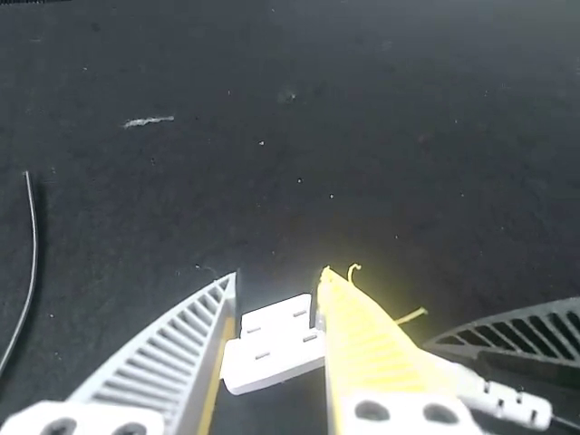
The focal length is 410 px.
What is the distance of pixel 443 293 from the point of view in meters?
0.216

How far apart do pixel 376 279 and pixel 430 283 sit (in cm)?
2.8

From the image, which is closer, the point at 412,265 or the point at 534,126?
the point at 412,265

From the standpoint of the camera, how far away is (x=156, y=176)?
25.3 centimetres

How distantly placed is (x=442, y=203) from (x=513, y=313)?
152 millimetres

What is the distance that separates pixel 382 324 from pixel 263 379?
9.5 centimetres

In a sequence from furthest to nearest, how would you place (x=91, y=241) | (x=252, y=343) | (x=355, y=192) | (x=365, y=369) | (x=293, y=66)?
1. (x=293, y=66)
2. (x=355, y=192)
3. (x=91, y=241)
4. (x=252, y=343)
5. (x=365, y=369)

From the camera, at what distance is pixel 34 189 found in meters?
0.242

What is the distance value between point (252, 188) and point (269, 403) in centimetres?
12.1

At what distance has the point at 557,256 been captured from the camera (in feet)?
0.760

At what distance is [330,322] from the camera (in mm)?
97

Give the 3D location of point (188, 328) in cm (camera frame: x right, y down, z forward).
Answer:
(-2.1, 2.7, 9.5)

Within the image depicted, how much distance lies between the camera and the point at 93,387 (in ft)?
0.252

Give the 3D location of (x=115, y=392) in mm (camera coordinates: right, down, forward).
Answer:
(-30, 34, 77)

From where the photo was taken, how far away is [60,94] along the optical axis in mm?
291

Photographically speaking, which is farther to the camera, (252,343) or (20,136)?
(20,136)

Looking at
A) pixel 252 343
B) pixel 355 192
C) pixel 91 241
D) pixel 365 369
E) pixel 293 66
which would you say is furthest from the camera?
pixel 293 66

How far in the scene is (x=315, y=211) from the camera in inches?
9.55

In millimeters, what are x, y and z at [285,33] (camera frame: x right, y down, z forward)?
(5, -150, 350)

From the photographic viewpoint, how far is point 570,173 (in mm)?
268

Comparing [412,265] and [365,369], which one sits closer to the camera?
[365,369]

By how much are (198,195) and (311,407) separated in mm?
131

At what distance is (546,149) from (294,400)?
9.25 inches
